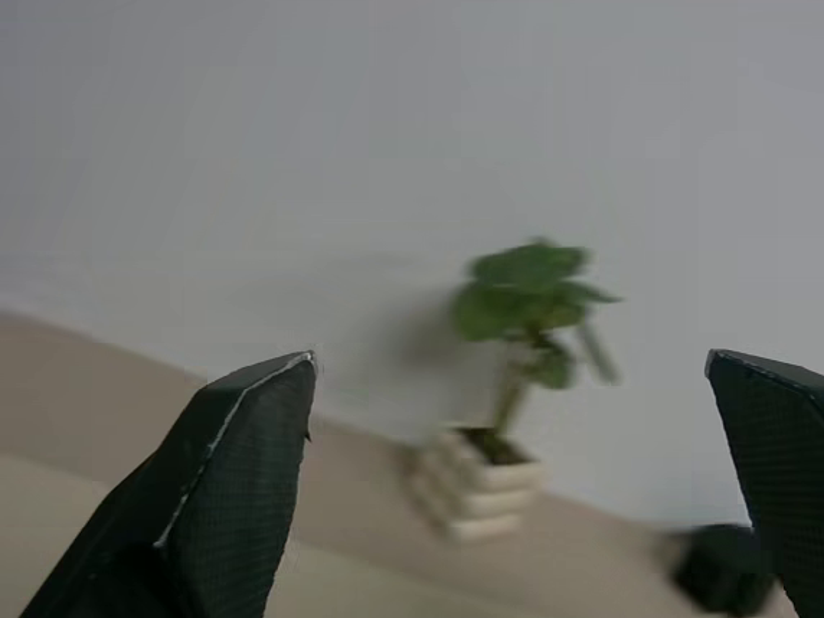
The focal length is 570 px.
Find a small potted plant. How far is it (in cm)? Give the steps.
Position in the image: (476, 481)
Edges: (489, 536), (557, 245)
Apparent span = sqrt((557 - 489)**2 + (536 - 245)**2) = 299 px
Actual span ~ 26.9 cm
Distance from the camera = focal length * actual span / apparent span = 570 * 26.9 / 299 = 51.3 cm
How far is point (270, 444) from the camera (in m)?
0.081
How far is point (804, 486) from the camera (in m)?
0.075
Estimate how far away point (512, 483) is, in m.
0.508
